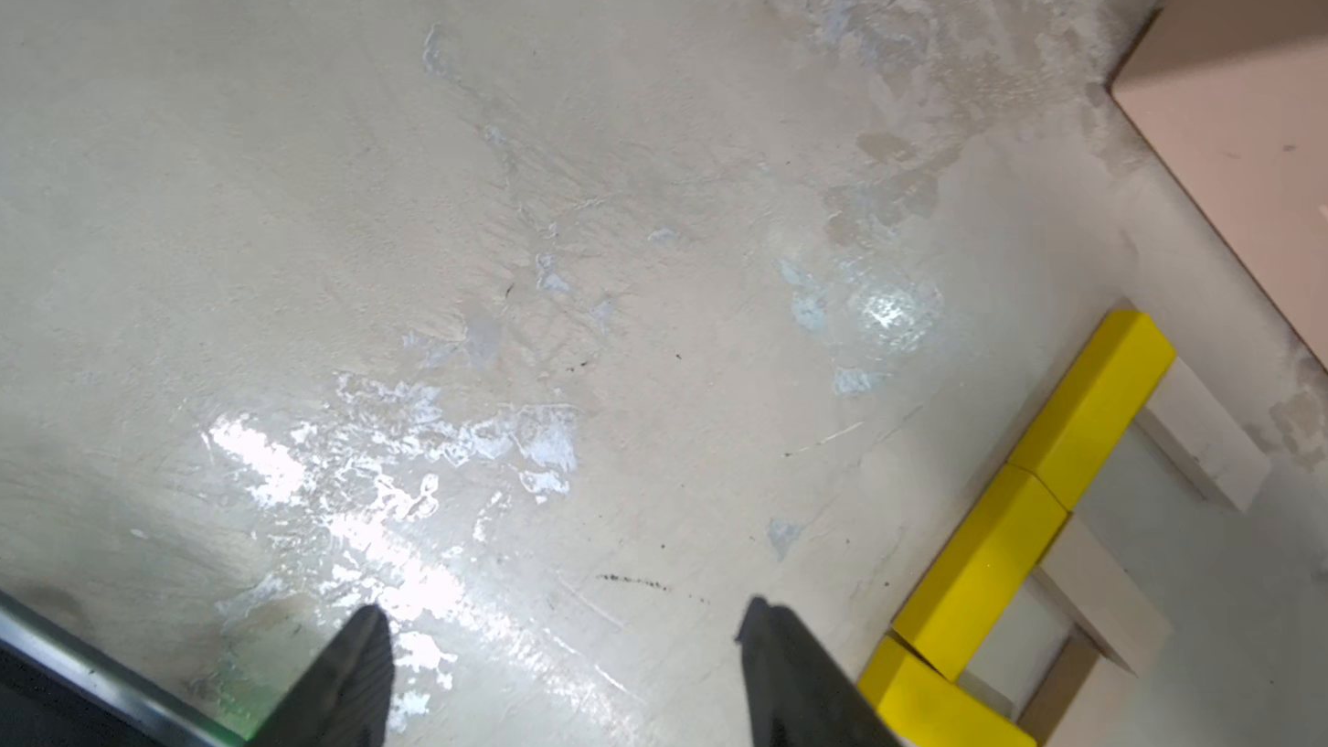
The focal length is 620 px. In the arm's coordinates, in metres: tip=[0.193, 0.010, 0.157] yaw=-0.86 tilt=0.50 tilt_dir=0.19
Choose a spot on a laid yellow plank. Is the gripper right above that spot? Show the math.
Laid yellow plank: at (1002, 539)
Where the gripper would land: (490, 419)
Offset right in the picture ≈ 0.225 m
Offset up in the picture ≈ -0.060 m
Picture right, in the arm's axes = (cos(yaw), sin(yaw)) = (cos(-0.86), sin(-0.86)) = (0.652, -0.758)
Picture up, in the arm's axes = (-sin(yaw), cos(yaw)) = (0.758, 0.652)
Move = offset right * picture right + offset up * picture up = 0.225 * (0.652, -0.758) + (-0.060) * (0.758, 0.652) = (0.101, -0.210) m
Target = tip + move = (0.193, 0.010) + (0.101, -0.210) = (0.294, -0.200) m
Distance to move = sqrt(0.101^2 + (-0.210)^2) = 0.233 m
Lined up (within 0.02 m)? 0.233 >= 0.02, so no
